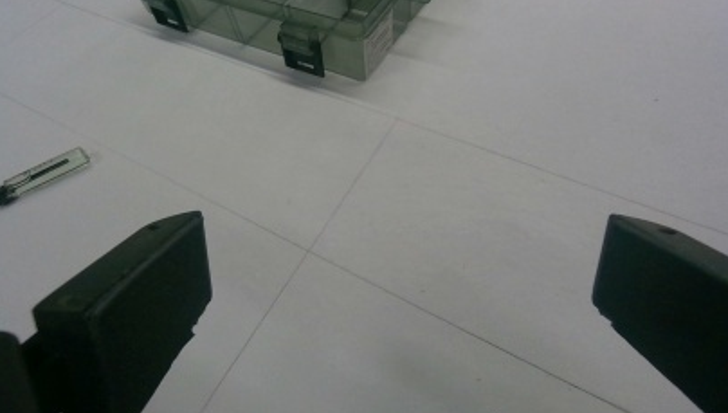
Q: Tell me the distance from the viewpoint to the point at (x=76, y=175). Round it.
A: 22 cm
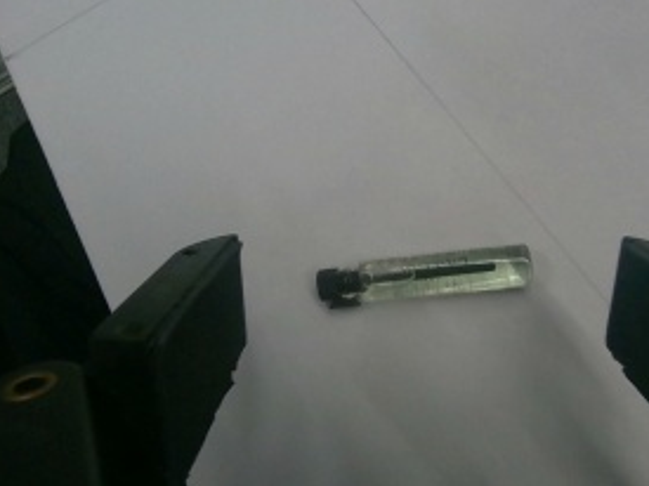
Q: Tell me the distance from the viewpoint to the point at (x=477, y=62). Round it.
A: 15 cm
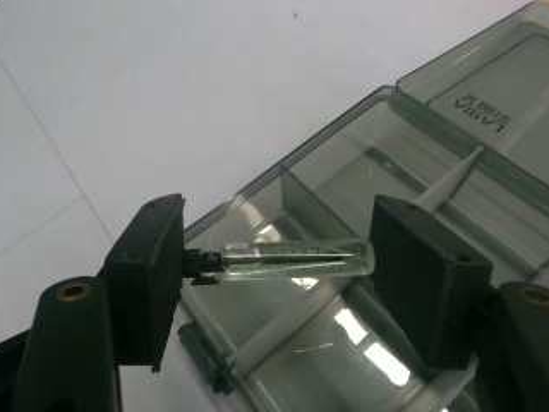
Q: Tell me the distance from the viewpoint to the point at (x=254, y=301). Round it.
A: 17 cm
